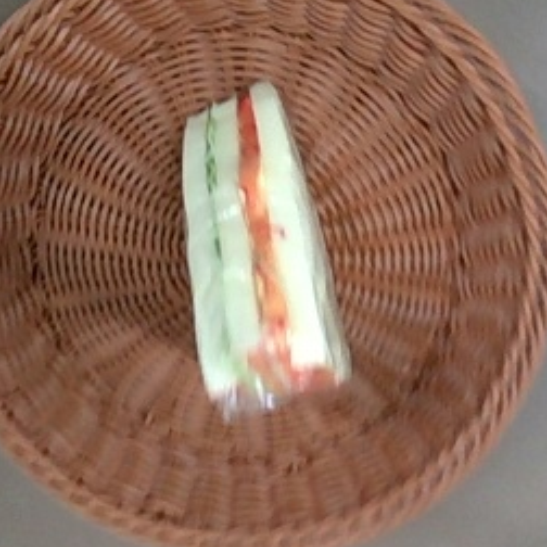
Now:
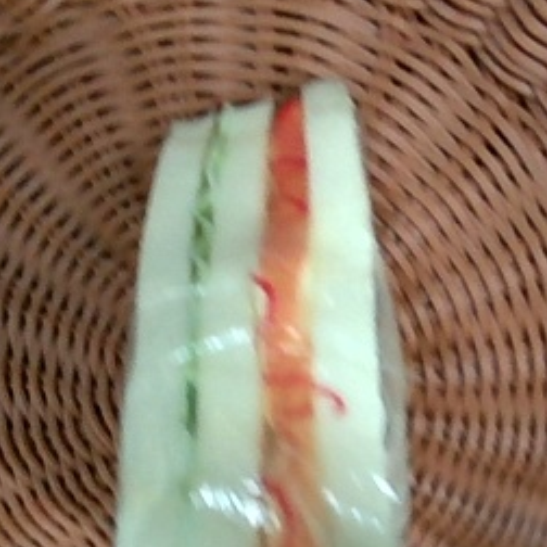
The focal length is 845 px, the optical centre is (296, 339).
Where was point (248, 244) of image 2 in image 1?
[233, 170]
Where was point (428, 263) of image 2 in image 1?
[335, 168]
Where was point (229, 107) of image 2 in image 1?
[214, 104]
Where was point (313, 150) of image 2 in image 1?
[259, 119]
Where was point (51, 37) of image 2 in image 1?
[115, 84]
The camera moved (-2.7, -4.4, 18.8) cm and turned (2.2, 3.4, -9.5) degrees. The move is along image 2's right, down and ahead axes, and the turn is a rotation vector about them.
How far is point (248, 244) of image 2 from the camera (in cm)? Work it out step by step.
In image 1: (233, 170)
Lens distortion: small
Corrected for the turn = (233, 170) rotated by (-2.2, -3.4, 9.5) degrees = (209, 190)
Disparity in y = 190 − 244 = -54 px
Pixels from centre = 190 − 339 = -149 px
Depth = (focal length × move down − pixels from centre × move ahead) ÷ disparity = (845 × (-4.4) − (-149) × 18.8) ÷ (-54) = (-3718 − (-2801.2)) ÷ (-54) = -916.8 ÷ (-54) = 17.0 cm
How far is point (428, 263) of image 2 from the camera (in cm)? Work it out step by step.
In image 1: (335, 168)
Lens distortion: small
Corrected for the turn = (335, 168) rotated by (-2.2, -3.4, 9.5) degrees = (310, 206)
Disparity in x = 310 − 428 = -118 px
Pixels from centre = 310 − 296 = 14 px
Depth = (focal length × move right − pixels from centre × move ahead) ÷ disparity = (845 × (-2.7) − 14 × 18.8) ÷ (-118) = (-2281.5 − 263.2) ÷ (-118) = -2544.7 ÷ (-118) = 21.6 cm
